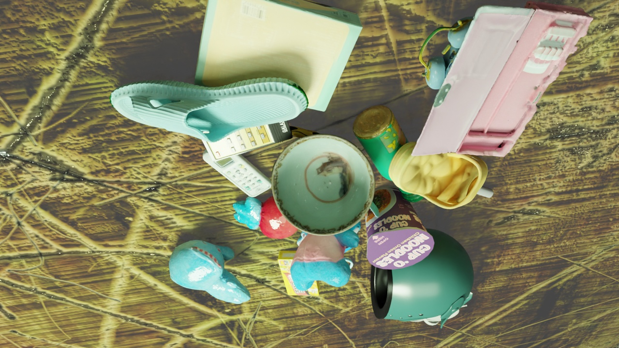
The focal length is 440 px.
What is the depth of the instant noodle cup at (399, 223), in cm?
83.0
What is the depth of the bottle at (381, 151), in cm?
75.3
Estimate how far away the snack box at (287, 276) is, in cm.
99.7
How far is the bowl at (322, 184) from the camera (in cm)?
71.5
